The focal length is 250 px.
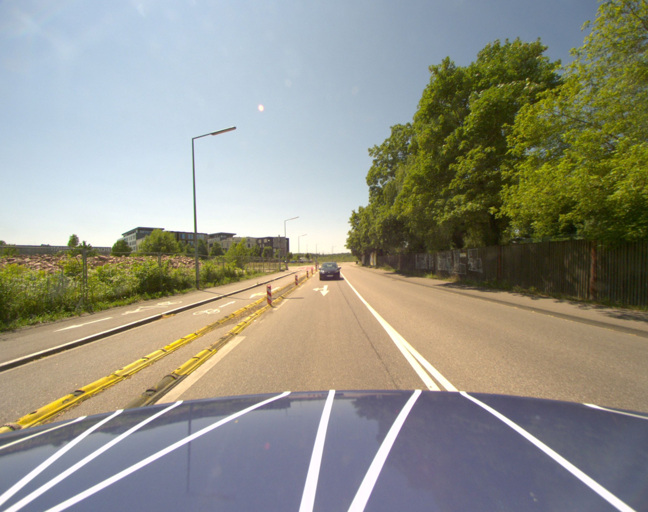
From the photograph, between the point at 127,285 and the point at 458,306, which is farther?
the point at 127,285

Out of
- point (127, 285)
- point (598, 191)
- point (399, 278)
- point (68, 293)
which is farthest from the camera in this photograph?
point (399, 278)

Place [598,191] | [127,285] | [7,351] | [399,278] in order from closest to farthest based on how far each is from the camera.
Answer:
[7,351] < [598,191] < [127,285] < [399,278]

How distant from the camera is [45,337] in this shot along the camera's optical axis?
6.05 meters

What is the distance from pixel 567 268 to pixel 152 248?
62.9m

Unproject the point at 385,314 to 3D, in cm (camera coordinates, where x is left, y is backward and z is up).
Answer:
(-196, -784, -182)

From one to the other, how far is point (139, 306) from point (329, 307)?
7.18m

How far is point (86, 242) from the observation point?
52.9m

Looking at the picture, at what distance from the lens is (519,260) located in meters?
10.9

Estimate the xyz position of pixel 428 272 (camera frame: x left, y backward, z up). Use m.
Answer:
(-8.51, -20.34, -1.35)

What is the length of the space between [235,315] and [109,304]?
5203 millimetres

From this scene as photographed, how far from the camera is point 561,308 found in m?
7.75

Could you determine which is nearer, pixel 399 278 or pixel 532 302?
pixel 532 302

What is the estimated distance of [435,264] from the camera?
18.9m

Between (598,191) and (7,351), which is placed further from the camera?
(598,191)

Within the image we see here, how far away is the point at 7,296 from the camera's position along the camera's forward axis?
21.2 feet

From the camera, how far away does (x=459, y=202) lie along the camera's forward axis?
38.1ft

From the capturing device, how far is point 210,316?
8442 mm

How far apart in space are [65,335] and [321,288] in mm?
11280

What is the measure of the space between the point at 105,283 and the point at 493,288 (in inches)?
673

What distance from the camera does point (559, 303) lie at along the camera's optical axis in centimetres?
840

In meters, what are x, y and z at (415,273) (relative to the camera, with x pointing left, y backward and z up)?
(-8.17, -22.13, -1.55)

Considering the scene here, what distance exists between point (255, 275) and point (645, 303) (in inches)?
948
